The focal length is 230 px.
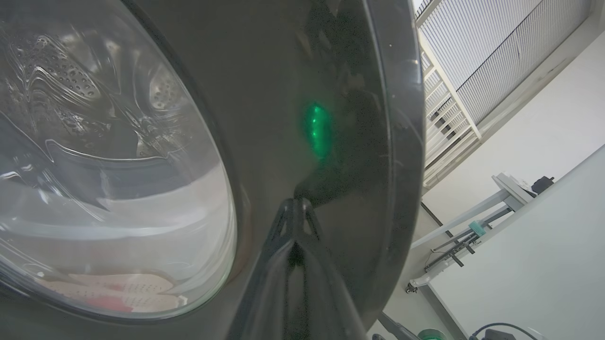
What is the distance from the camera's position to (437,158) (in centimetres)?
252.0

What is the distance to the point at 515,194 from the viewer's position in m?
1.237

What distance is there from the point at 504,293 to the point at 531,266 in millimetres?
193

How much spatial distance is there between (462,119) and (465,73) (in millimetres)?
513

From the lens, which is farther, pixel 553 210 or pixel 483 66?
pixel 483 66

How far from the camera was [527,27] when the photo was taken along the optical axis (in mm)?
1612

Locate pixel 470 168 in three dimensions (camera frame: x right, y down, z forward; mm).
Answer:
(1744, -136, 2353)

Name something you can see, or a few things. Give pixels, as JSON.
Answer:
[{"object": "outer black ring", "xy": [283, 71]}]

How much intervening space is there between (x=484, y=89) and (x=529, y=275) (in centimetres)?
170.6

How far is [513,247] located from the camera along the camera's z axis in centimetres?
114.4

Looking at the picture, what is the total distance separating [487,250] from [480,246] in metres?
0.035

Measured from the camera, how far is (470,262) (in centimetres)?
127.0

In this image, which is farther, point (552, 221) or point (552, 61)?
point (552, 61)

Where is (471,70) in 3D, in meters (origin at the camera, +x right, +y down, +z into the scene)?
(1.354, -0.905, 1.785)

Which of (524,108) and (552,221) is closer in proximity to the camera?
(552,221)

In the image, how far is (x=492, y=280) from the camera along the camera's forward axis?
1184 millimetres

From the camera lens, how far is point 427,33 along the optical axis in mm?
1418

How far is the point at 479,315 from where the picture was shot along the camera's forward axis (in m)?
1.199
